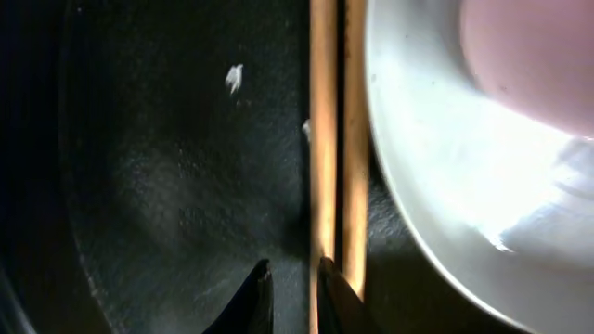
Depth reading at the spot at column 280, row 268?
Around 11 cm

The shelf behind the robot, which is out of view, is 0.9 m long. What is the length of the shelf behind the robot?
The shelf is 0.9 m long.

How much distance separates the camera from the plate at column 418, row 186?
Around 9 cm

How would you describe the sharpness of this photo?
Soft and slightly blurry

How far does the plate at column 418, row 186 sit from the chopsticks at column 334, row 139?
Around 3 cm

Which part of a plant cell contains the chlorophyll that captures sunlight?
Chlorophyll is found in the chloroplasts.

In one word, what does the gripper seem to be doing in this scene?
Grasping

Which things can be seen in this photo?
There are two thin wooden sticks, a round black surface, a white dish, a pink object and dark gripper tips.

